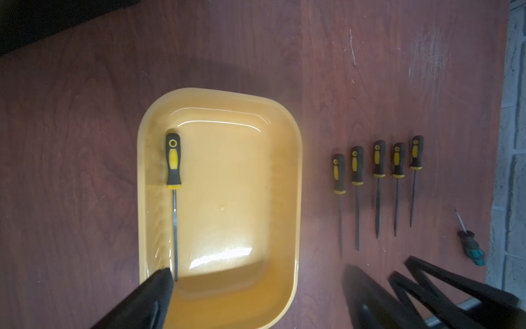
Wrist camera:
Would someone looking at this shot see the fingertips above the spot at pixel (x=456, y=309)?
Yes

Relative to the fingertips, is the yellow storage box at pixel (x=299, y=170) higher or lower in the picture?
Higher

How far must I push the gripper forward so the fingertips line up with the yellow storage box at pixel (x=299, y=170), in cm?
About 13 cm

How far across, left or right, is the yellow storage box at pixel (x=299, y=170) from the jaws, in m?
0.05 m right

